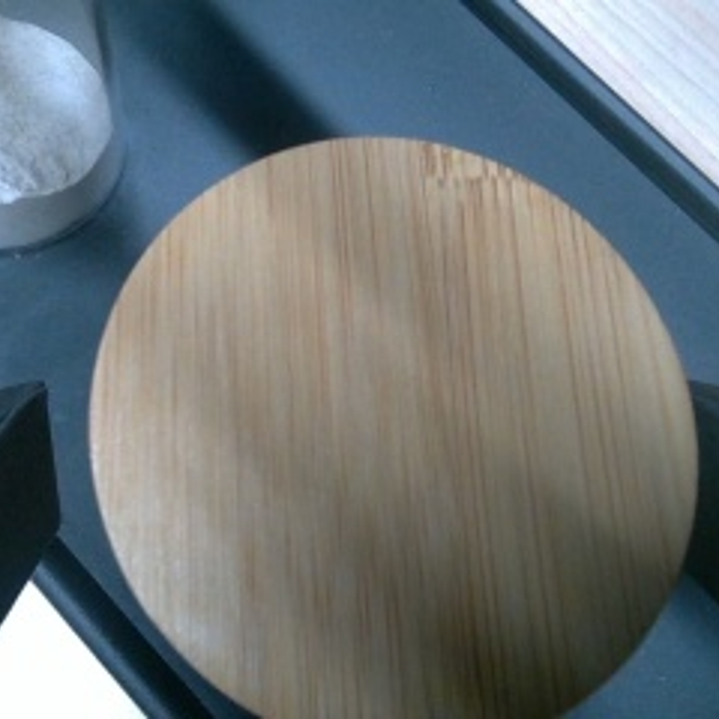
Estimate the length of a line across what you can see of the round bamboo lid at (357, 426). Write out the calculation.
True span: about 6.8 cm
Edge pixels: (91, 426), (693, 426)
Apparent span = 693 - 91 = 602 px
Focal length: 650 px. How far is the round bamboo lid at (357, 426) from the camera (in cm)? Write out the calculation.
Distance = focal length * true span / apparent span = 650 * 6.8 / 602 = 7.3 cm
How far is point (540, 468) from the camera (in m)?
0.071
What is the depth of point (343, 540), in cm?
6.7
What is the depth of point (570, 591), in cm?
6.8
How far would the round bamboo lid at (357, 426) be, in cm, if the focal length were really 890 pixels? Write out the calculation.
Distance = focal length * true span / apparent span = 890 * 6.8 / 602 = 10.1 cm
